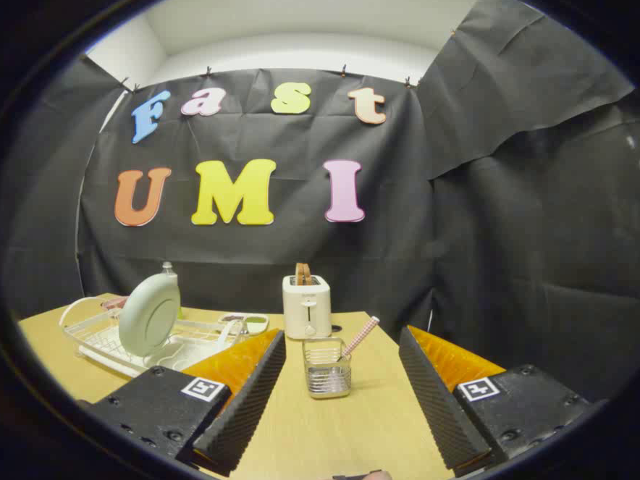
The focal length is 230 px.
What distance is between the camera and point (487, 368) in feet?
0.236

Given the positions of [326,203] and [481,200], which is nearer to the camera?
[481,200]

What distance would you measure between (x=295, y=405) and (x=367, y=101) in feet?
4.505

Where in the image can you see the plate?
(149, 315)

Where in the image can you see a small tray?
(250, 321)

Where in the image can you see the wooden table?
[310,436]

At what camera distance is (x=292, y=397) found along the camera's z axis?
29.0 cm

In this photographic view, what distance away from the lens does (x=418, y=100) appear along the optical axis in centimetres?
101.2

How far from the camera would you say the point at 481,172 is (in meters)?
0.626

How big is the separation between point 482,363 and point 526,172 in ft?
2.162

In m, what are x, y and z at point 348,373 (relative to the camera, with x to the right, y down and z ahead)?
(0.039, 0.244, 0.313)

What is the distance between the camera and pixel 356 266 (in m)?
0.966

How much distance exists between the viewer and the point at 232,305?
2.833 feet

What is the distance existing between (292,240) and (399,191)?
53.4 centimetres

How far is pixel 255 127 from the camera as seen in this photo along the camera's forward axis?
91.4cm

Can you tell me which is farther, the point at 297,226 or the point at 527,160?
the point at 297,226

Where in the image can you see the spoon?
[360, 337]

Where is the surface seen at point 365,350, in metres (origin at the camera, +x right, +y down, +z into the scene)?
(0.102, 0.300, 0.488)

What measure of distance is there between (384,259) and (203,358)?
2.713 feet

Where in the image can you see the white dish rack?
(93, 335)

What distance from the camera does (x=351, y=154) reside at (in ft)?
3.225

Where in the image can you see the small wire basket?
[326,368]

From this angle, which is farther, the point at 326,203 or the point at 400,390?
the point at 326,203
